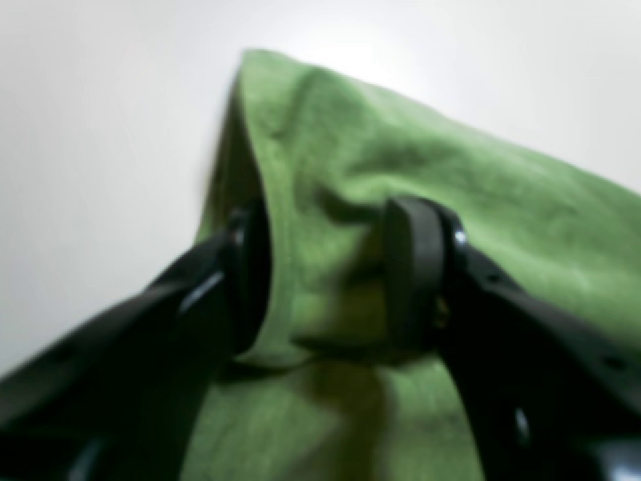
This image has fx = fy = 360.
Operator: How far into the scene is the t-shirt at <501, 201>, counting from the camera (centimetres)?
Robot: 13.4
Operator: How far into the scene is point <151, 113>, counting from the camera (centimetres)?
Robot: 12.3
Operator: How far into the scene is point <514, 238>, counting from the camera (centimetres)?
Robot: 13.6
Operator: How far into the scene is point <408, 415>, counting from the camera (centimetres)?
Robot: 11.2
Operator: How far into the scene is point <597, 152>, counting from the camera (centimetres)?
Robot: 16.5
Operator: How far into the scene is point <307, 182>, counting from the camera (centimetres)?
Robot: 11.9
